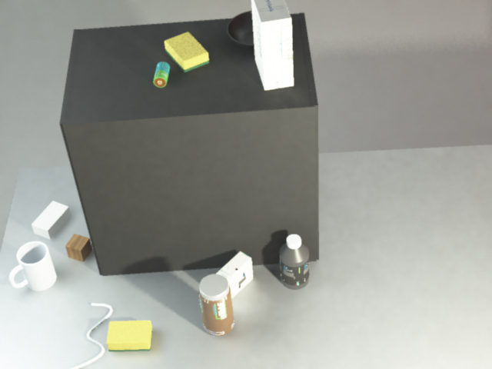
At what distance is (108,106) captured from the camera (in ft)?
5.985

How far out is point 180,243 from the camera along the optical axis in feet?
6.726

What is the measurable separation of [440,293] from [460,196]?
0.996 feet

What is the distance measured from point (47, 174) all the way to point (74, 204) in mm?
138

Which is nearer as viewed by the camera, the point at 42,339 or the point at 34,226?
the point at 42,339

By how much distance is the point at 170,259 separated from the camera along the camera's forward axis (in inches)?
82.17

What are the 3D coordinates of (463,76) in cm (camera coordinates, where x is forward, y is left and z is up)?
(348.4, -81.4, 40.5)

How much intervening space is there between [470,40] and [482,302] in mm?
1863

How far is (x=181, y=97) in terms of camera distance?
1831 millimetres

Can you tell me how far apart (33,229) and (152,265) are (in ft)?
1.068

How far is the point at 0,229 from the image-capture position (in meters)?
3.067

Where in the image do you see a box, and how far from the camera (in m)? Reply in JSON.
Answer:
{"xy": [237, 272], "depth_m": 2.018}

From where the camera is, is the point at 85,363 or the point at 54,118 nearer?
the point at 85,363

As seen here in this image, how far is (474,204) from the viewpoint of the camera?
7.245 ft

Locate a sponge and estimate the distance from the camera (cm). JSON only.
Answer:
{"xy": [129, 336], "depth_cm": 195.6}

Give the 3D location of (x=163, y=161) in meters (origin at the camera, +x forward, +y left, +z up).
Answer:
(1.872, 0.166, 0.047)

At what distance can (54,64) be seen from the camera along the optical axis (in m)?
3.682

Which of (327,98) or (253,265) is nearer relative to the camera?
(253,265)

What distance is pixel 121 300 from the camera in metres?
2.065
